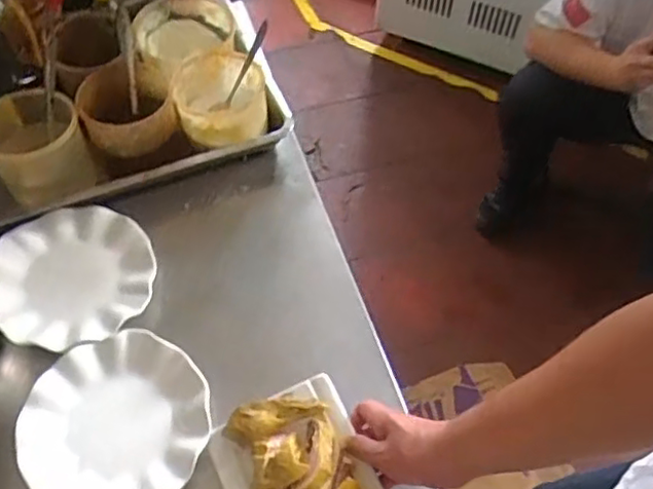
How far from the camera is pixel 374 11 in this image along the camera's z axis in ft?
7.36

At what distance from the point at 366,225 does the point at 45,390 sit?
1141mm

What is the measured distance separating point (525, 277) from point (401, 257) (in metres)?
0.39

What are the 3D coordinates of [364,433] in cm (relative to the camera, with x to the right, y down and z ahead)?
(4.0, 20.1, 69.3)

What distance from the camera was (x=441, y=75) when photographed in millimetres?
2244

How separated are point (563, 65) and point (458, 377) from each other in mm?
726

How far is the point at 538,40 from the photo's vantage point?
56.50 inches

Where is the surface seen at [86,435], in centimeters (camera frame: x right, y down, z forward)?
(-26.9, 21.5, 72.0)

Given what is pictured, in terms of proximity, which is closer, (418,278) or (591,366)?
(591,366)

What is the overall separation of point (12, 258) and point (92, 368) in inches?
7.91

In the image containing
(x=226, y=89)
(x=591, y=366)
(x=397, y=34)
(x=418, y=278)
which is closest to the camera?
(x=591, y=366)

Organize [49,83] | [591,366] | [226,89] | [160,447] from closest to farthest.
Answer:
[591,366]
[160,447]
[49,83]
[226,89]

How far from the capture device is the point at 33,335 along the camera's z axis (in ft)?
2.53

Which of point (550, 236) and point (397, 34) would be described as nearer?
point (550, 236)

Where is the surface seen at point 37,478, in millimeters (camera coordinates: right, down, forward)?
(-311, 252, 687)

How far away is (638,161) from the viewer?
5.706 ft

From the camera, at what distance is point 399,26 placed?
2175mm

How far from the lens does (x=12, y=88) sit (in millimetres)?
872

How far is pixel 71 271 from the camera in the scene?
2.803ft

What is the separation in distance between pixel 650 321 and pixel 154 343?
52.5 cm

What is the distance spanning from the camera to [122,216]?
87.9cm

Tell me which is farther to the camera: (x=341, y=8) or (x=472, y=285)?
(x=341, y=8)

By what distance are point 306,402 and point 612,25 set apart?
1206 millimetres
